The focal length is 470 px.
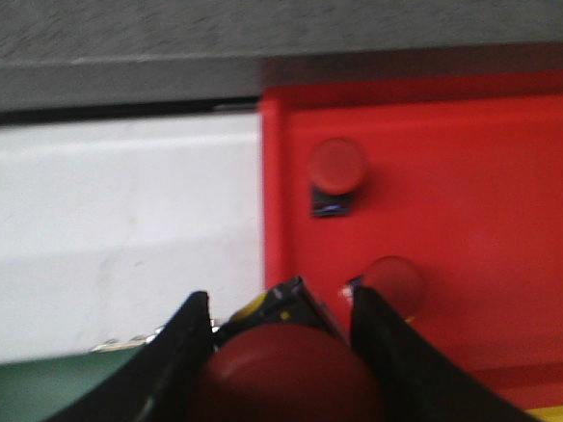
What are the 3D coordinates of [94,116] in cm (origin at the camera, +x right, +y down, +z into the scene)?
(-15.3, -7.8, 39.1)

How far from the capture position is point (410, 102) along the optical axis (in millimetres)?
389

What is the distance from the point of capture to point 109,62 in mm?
301

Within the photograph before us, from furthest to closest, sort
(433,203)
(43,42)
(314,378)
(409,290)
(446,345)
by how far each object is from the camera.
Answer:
(433,203) > (446,345) > (43,42) > (409,290) > (314,378)

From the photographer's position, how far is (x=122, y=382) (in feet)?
0.249

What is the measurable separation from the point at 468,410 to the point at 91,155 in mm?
369

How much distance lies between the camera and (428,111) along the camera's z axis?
1.277 feet

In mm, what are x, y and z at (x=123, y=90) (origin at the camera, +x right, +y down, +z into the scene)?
(-111, -85, 333)

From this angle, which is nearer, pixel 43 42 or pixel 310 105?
pixel 43 42

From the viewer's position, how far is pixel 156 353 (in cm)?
8.5

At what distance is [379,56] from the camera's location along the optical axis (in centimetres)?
31.1

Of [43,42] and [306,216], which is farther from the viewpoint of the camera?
[306,216]

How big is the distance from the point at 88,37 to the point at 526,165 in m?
0.336

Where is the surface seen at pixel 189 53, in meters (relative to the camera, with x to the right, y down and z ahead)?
(-0.059, -0.101, 0.302)

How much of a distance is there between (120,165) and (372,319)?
0.325m

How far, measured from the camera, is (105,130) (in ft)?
1.272

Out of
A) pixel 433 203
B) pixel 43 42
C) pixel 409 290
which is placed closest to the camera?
pixel 409 290

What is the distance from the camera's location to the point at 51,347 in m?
0.342

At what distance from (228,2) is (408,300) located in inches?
8.67

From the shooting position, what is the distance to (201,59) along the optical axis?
0.302 m

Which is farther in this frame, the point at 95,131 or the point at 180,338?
the point at 95,131

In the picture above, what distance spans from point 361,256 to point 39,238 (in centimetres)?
24.5

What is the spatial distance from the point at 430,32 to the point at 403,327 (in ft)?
0.868
